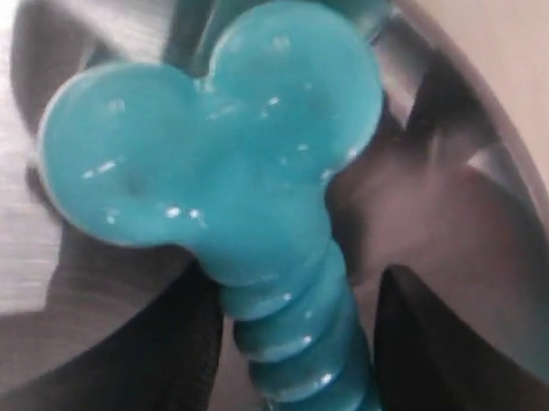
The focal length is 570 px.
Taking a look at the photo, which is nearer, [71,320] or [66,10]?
[66,10]

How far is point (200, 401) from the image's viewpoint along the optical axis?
10.4cm

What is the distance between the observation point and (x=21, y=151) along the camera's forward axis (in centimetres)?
11.2

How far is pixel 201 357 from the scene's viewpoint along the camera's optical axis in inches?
3.96

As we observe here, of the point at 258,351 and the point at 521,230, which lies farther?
the point at 521,230

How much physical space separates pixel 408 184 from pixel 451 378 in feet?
0.198

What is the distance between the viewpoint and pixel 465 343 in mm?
87

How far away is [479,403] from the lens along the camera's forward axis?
0.070m

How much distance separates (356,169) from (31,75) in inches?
2.70

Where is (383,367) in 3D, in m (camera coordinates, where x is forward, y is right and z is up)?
(0.113, 0.021, -0.031)

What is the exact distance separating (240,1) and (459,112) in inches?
2.18

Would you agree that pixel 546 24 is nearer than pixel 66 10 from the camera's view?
No

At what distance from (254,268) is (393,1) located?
0.208 ft

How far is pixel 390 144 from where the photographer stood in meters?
0.125

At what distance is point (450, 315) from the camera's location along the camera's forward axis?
0.315 ft

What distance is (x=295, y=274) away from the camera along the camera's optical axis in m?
0.102

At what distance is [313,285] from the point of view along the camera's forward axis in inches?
4.19

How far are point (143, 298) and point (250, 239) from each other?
1.66 inches

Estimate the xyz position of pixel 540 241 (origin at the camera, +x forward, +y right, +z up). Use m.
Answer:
(0.144, 0.067, -0.009)

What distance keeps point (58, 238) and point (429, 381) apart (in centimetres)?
7.7

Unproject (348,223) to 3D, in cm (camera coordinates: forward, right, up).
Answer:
(13.2, 1.7, -0.4)
